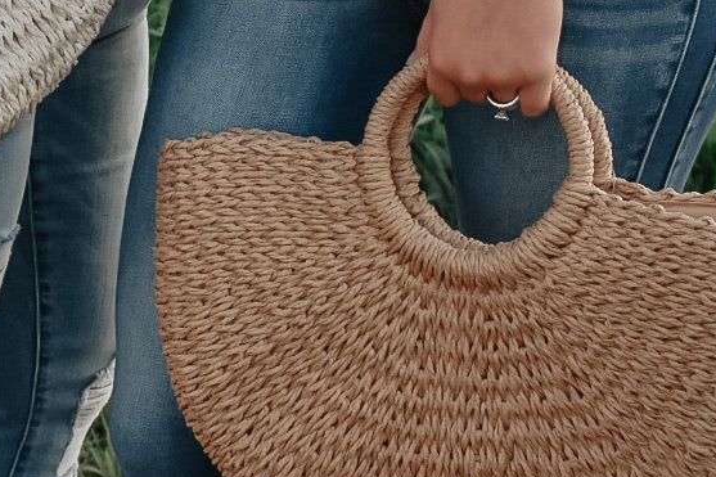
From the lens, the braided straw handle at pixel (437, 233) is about 1.35 metres away.
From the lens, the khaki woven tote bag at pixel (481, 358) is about 1.32 metres away.
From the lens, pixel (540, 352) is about 1.31 metres away.
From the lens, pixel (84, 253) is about 1.65 metres away.
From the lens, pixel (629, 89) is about 1.39 metres away.
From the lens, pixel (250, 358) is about 1.36 metres away.
